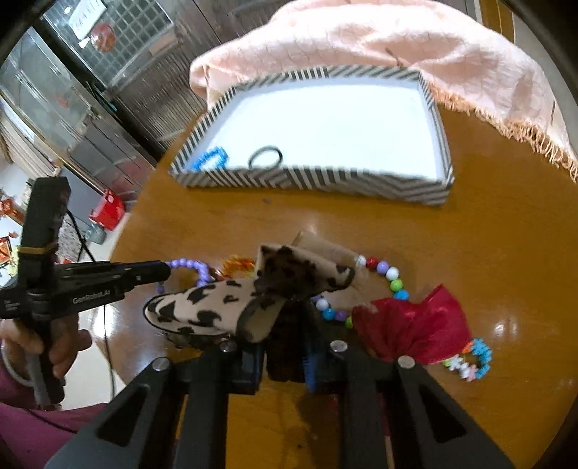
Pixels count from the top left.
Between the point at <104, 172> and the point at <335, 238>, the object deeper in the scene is the point at <104, 172>.
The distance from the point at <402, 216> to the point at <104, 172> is 248.0 centimeters.
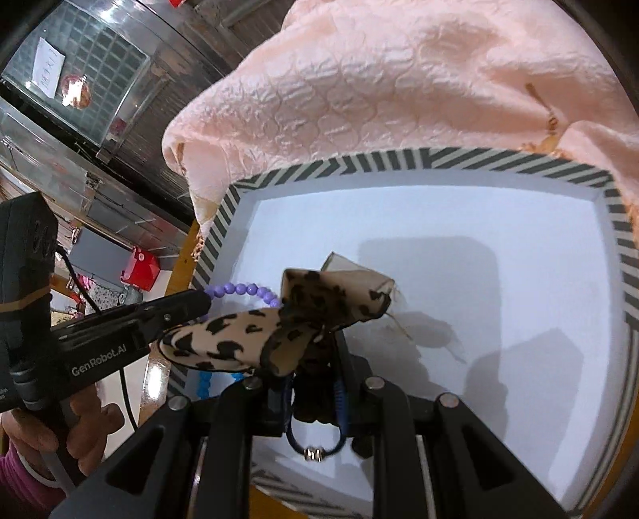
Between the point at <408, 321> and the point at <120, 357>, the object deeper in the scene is the point at <408, 321>.
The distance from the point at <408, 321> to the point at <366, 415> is 8.4 centimeters.
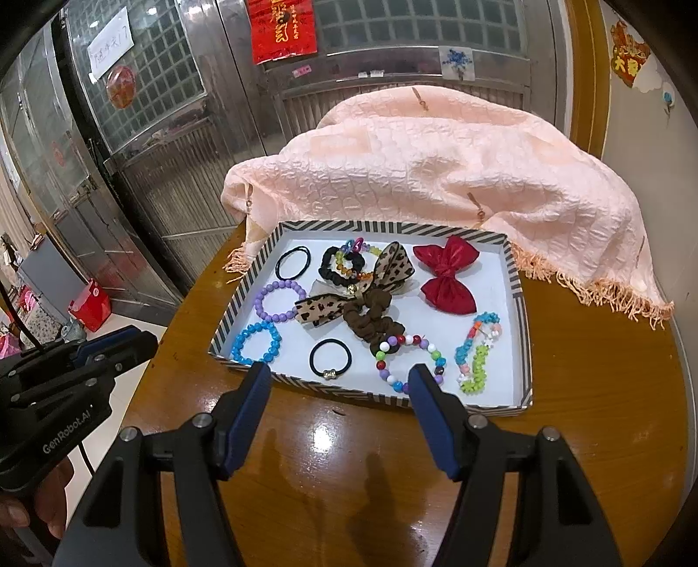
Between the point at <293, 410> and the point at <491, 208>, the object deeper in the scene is the point at <491, 208>.
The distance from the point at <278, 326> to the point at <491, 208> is 34.7 centimeters.
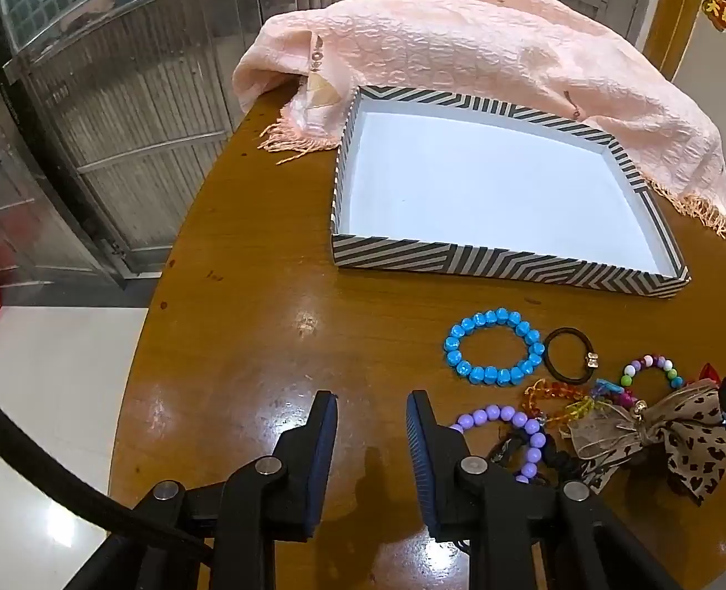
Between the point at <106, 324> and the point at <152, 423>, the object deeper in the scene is the point at <106, 324>.
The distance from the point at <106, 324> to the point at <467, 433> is 147.9 centimeters.
